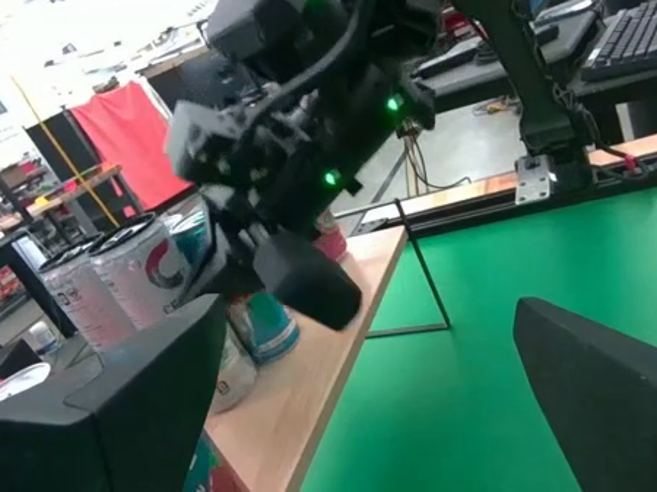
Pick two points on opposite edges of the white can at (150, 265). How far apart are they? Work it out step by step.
Actual span ≈ 5.4 cm
Endpoints: (111, 292), (177, 248)
Span in the image = √((177 − 111)² + (292 − 248)²) = 79 px
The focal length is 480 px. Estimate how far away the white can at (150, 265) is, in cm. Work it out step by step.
Depth = focal length × actual span / span in the image = 480 × 5.4 / 79 = 32.8 cm
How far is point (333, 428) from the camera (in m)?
0.51
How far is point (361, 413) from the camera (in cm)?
51.3
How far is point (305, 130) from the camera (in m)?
0.28
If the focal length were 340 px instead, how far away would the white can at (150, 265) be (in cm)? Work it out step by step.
Depth = focal length × actual span / span in the image = 340 × 5.4 / 79 = 23.2 cm
